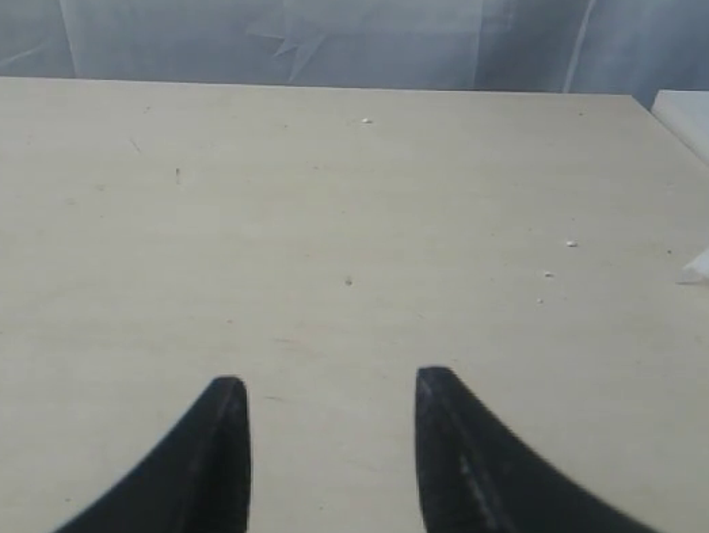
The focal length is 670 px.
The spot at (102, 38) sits 73.3 cm from the camera.
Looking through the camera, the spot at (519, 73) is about 79.9 cm away.
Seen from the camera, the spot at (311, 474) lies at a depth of 30.3 cm.
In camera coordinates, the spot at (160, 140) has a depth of 55.0 cm.
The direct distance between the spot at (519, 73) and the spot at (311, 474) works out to 63.0 cm.
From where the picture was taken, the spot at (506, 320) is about 39.6 cm away.
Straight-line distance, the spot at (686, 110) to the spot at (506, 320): 36.4 cm.
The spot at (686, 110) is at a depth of 62.9 cm.
